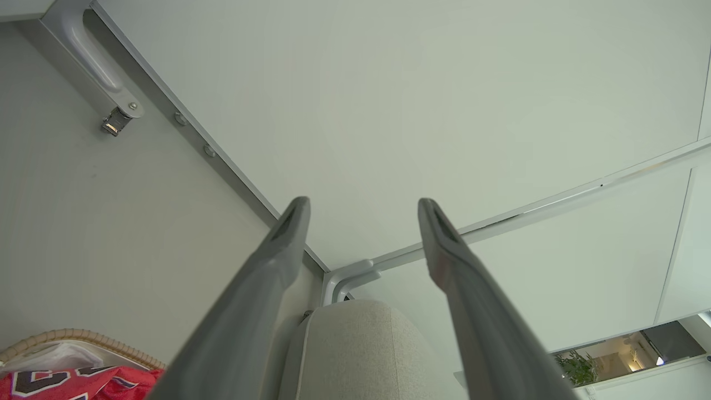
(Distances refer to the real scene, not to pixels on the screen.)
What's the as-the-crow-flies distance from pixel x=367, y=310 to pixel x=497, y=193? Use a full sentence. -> The estimated distance from pixel x=497, y=193 to pixel x=367, y=310 is 48.7 cm.
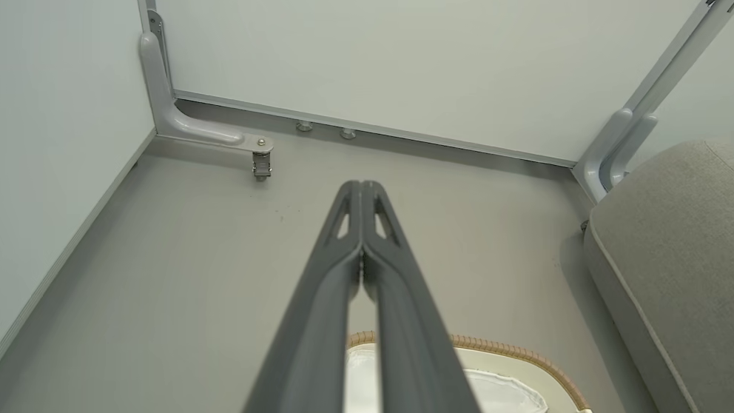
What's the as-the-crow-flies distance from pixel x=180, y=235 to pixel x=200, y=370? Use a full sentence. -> The estimated distance from pixel x=200, y=370 to pixel x=180, y=235 is 22.2 cm.
